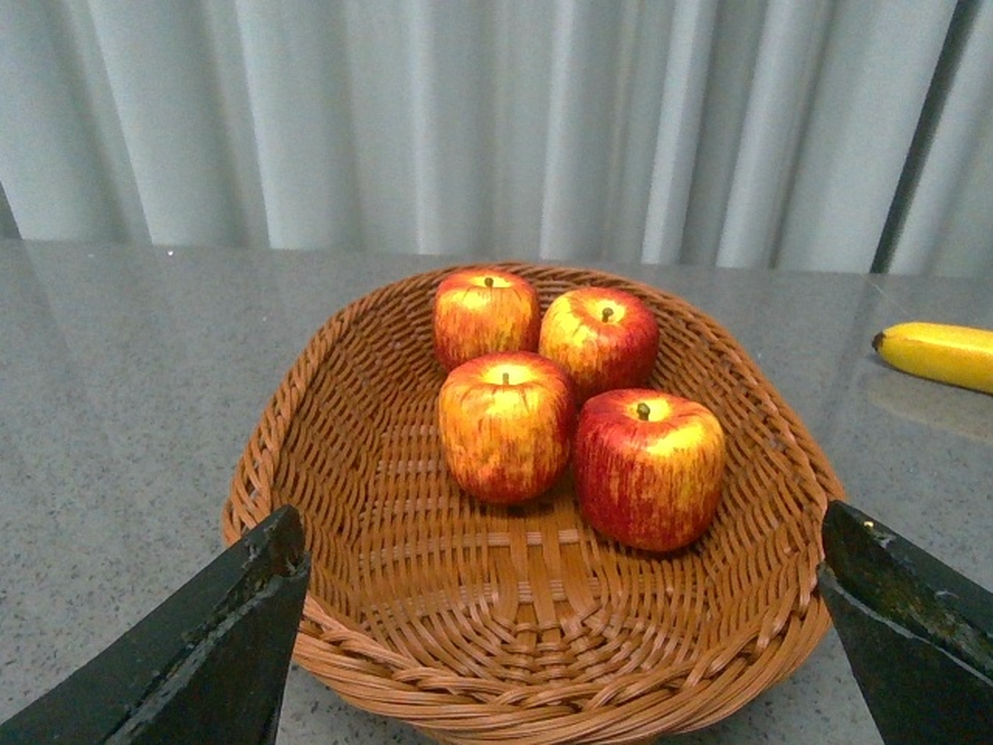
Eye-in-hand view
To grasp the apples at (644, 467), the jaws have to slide right.
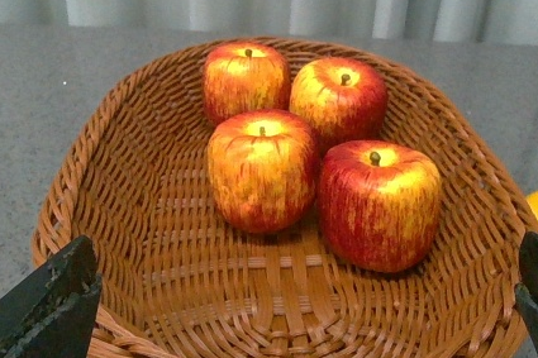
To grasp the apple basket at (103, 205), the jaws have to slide left.
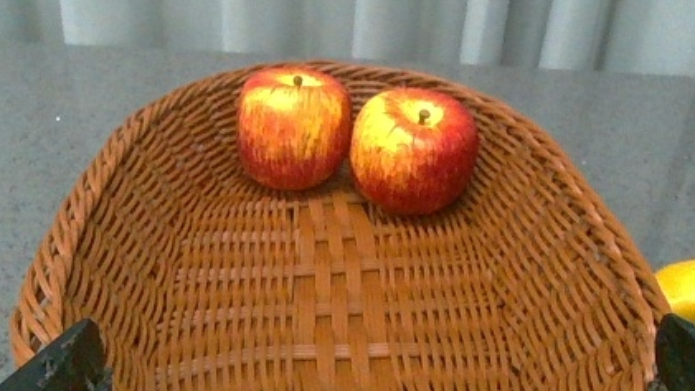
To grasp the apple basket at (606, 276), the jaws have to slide right.
